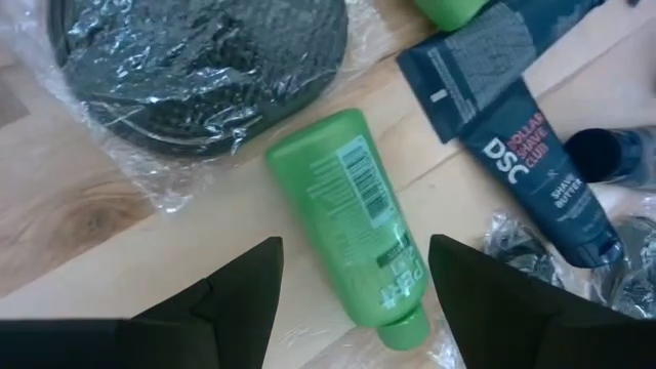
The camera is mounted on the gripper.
The bright green bottle seen at (354,231) is at a depth of 11.4 centimeters.
Edge to edge, the bright green bottle seen at (354,231) spans 3.5 centimeters.
